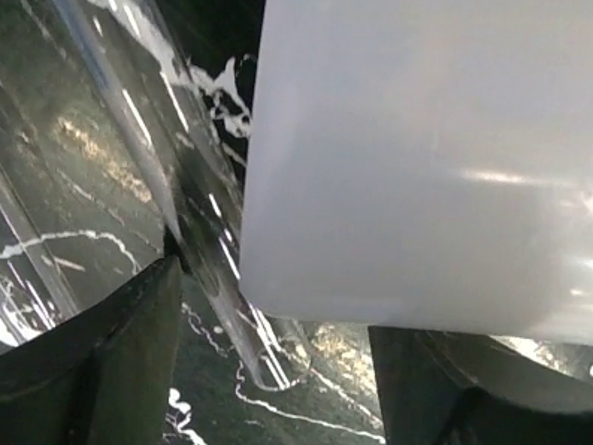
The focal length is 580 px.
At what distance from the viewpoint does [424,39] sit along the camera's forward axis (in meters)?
0.08

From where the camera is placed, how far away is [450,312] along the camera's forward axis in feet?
0.30

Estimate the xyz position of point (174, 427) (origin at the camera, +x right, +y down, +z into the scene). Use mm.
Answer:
(-41, 68, 196)

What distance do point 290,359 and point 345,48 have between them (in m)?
0.12

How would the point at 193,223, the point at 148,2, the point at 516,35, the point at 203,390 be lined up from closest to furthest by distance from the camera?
the point at 516,35, the point at 148,2, the point at 193,223, the point at 203,390

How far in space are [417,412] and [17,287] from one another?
0.12 metres

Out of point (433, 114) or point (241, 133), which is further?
point (241, 133)

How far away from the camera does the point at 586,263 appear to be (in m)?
0.08

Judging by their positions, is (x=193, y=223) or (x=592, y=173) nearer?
(x=592, y=173)

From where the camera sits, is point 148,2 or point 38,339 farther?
point 148,2

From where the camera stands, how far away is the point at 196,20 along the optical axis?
0.11m

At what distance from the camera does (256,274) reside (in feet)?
0.29

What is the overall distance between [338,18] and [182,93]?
0.05m

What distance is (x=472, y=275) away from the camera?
8.6 cm

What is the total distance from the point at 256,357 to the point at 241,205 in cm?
5.5

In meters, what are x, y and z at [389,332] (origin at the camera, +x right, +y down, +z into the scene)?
(0.019, 0.022, 0.121)

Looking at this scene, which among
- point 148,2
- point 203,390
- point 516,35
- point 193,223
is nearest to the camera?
point 516,35

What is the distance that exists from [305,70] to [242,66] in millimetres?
43

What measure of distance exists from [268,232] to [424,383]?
0.04 metres

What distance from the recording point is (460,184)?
3.16 inches

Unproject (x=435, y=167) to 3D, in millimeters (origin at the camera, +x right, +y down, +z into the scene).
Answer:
(19, -8, 80)

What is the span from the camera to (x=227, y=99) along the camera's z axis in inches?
4.83

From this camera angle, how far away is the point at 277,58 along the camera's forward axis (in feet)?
0.26
